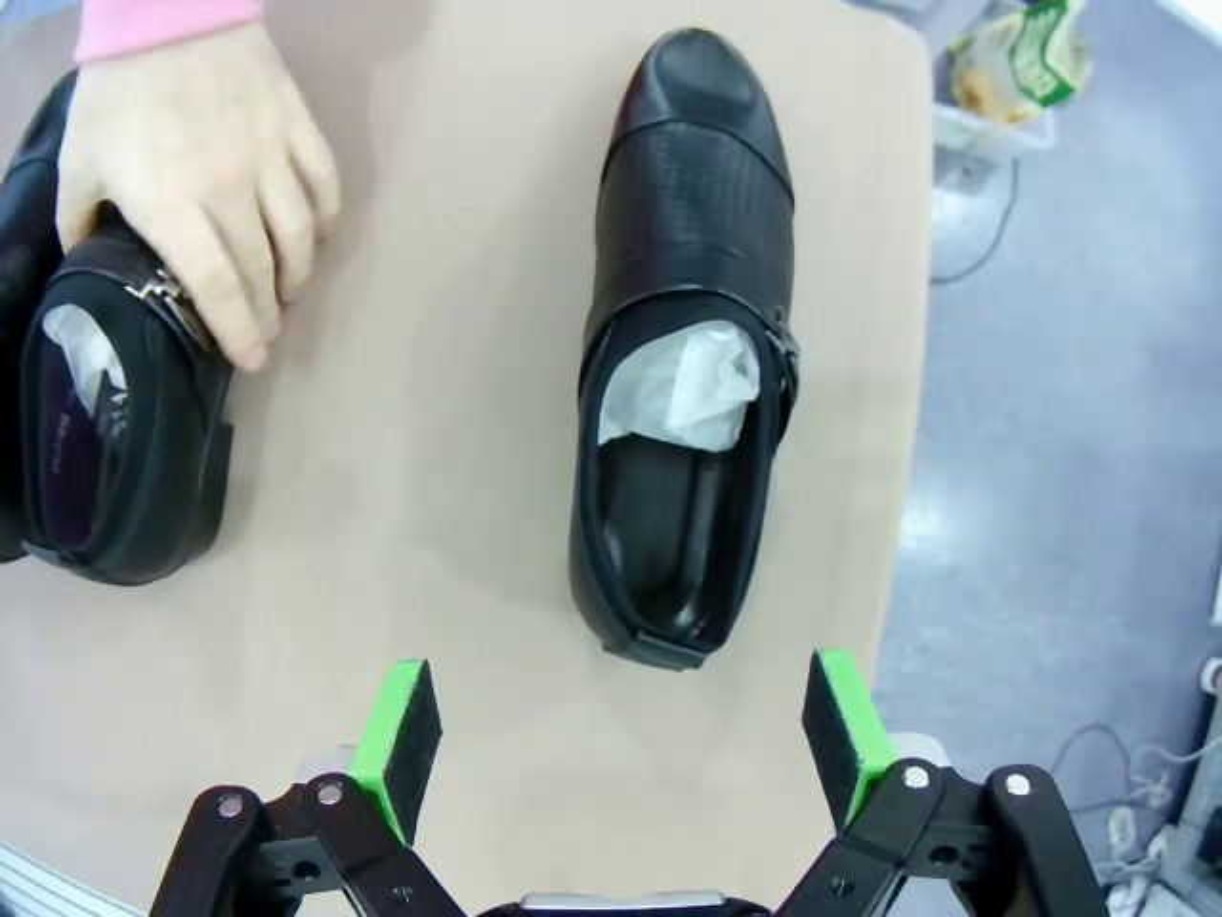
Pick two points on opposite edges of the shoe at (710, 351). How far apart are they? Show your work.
True span ≈ 7.1 cm
Edges: (585, 339), (796, 360)
Span in pixels = √((796 − 585)² + (360 − 339)²) = 212 px
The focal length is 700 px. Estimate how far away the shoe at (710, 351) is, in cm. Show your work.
Distance = focal length × true span ÷ span in pixels = 700 × 7.1 ÷ 212 = 23.4 cm
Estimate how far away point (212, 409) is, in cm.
26.5
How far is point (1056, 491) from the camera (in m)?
1.212
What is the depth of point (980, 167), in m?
1.183
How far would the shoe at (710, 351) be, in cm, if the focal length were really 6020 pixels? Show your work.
Distance = focal length × true span ÷ span in pixels = 6020 × 7.1 ÷ 212 = 201.6 cm
